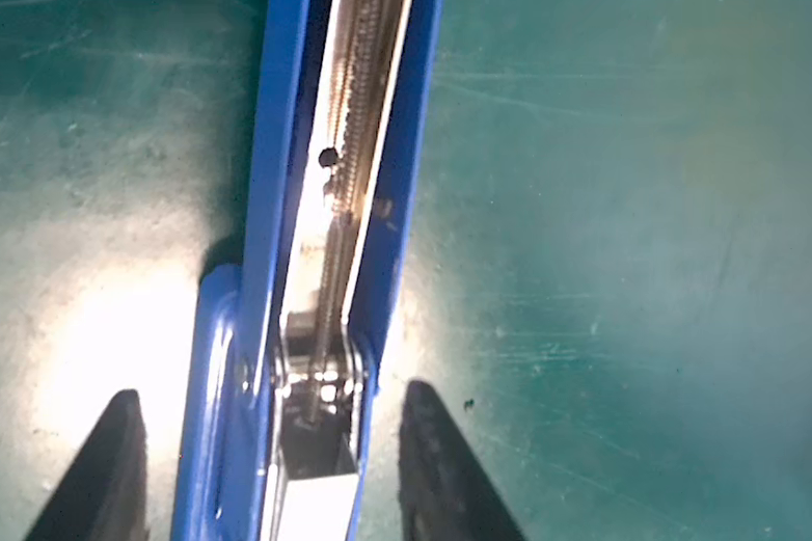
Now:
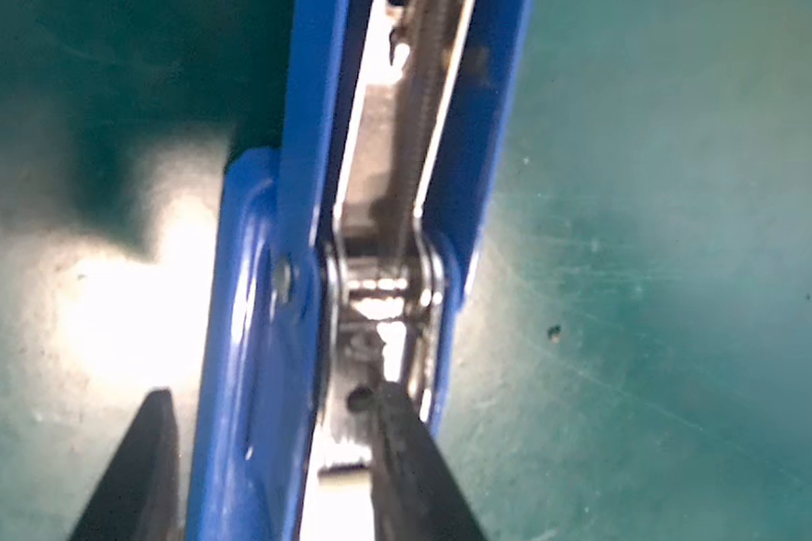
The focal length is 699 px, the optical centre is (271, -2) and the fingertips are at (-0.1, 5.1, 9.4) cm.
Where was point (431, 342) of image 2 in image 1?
[354, 421]
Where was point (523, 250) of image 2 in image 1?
[441, 337]
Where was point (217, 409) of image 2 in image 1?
[193, 476]
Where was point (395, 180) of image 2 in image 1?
[326, 295]
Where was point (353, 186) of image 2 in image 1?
[296, 299]
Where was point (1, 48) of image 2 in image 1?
[27, 193]
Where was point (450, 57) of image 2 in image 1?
[362, 208]
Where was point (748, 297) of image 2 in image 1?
[628, 372]
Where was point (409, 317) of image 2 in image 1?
[338, 401]
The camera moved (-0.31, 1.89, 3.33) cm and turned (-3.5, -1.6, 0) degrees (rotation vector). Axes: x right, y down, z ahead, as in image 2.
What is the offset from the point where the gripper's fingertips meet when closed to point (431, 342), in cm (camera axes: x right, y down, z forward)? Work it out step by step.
Same point in image 1: (354, 421)
Lens distortion: small
Without the rotation = (354, 421) rotated by (3.5, 1.6, 0) degrees = (371, 366)
Parallax in x = 371 - 431 = -60 px
Pixels from centre = 371 - 271 = 100 px
Depth = (focal length × move right - pixels from centre × move ahead) / parallax = (699 × (-0.31) - 100 × 3.33) / (-60) = (-216.69 - 333) / (-60) = -549.69 / (-60) = 9.2 cm
Right of the camera ≈ 2.1 cm
Down from the camera ≈ 4.2 cm
Offset = (right, down, depth) - fingertips = (2.1, 4.2, 9.2) - (-0.1, 5.1, 9.4) = (2.2, -0.9, -0.2) cm
Between the fingers? maybe
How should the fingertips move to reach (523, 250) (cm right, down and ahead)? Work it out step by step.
Same point in image 1: (441, 337)
Lens distortion: small
Without the rotation = (441, 337) rotated by (3.5, 1.6, 0) degrees = (457, 288)
Parallax in x = 457 - 523 = -66 px
Pixels from centre = 457 - 271 = 186 px
Depth = (focal length × move right - pixels from centre × move ahead) / parallax = (699 × (-0.31) - 186 × 3.33) / (-66) = (-216.69 - 619.38) / (-66) = -836.07 / (-66) = 12.7 cm
Right of the camera ≈ 4.6 cm
Down from the camera ≈ 4.3 cm
Offset = (right, down, depth) - fingertips = (4.6, 4.3, 12.7) - (-0.1, 5.1, 9.4) = (4.7, -0.8, 3.3) cm
Between the fingers? no
